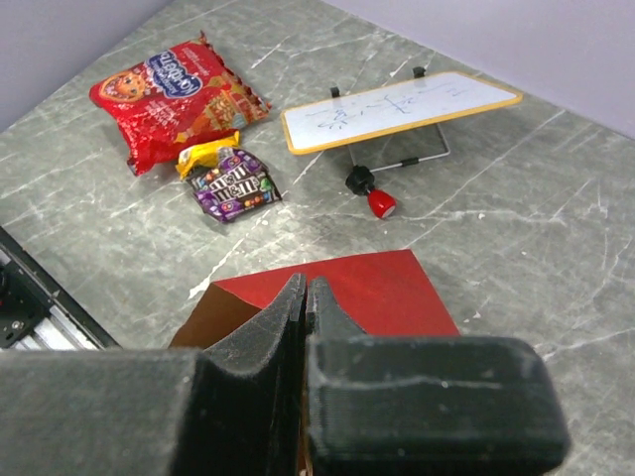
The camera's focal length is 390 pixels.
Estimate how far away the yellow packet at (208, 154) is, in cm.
58.5
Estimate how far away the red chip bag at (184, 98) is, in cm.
62.3
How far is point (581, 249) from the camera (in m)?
0.532
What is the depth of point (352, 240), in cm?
55.9
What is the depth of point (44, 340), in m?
0.528
